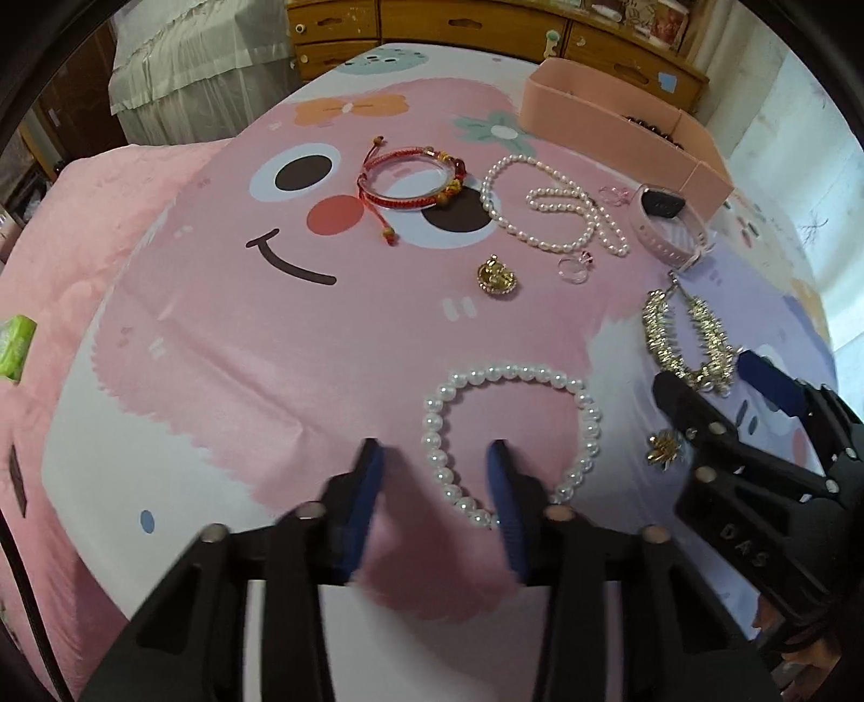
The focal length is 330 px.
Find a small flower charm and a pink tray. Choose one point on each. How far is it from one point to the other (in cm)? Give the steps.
Small flower charm: at (496, 278), depth: about 15.1 cm
Pink tray: at (574, 106), depth: about 16.5 cm
Gap in the image plane: about 15.9 cm
Depth gap = 16.5 - 15.1 = 1.4 cm
Straight-line distance = sqrt(gap in the image plane^2 + depth gap^2) = sqrt(15.9^2 + 1.4^2) = 16.0 cm
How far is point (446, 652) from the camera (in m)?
0.10
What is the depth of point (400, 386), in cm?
13.7
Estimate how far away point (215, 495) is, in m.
0.12
